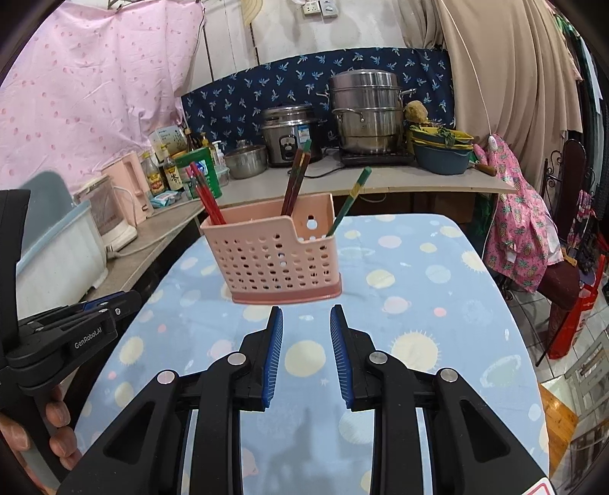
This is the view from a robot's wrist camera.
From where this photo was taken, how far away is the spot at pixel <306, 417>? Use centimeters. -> It's roughly 21.3 cm from the lens.
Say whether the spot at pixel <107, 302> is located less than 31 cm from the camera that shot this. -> yes
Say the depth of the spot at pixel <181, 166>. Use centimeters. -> Around 65.0 cm.
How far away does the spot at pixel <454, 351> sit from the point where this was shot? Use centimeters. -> The camera is 23.6 cm from the spot at pixel <454, 351>.
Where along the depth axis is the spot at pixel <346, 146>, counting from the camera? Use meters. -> Its depth is about 0.814 m.
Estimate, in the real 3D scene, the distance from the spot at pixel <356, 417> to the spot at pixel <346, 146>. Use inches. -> About 33.5 in, straight-line.
